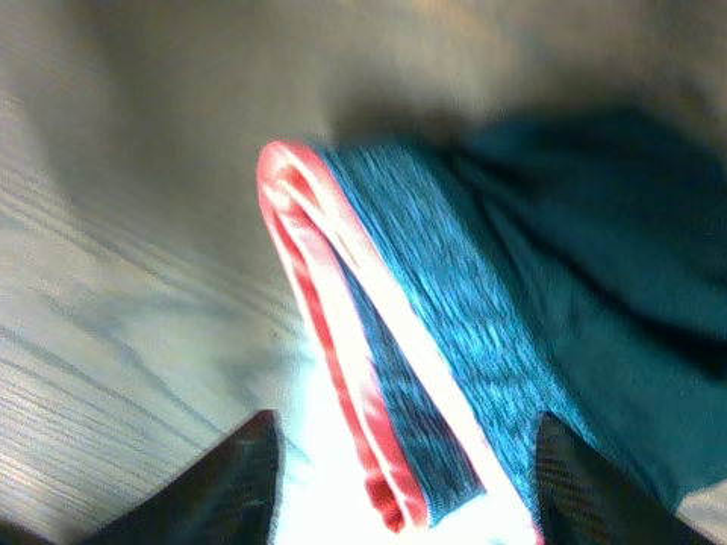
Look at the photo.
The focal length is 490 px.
How far is pixel (394, 441) from where the picture was taken (inches)? No need to be exact. Just the number.

9

How far is pixel (576, 159) from where the picture was taken (inches)? No need to be exact. Just the number.

9

How far is pixel (143, 441) from where the picture was taken (inches)? No need to be exact. Just the number.

12

How far is pixel (12, 236) from where the picture was taken (inches)? No need to be exact. Just the number.

12

How far is pixel (68, 196) from where the picture was taken (inches)? No need to be exact. Just the number.

12

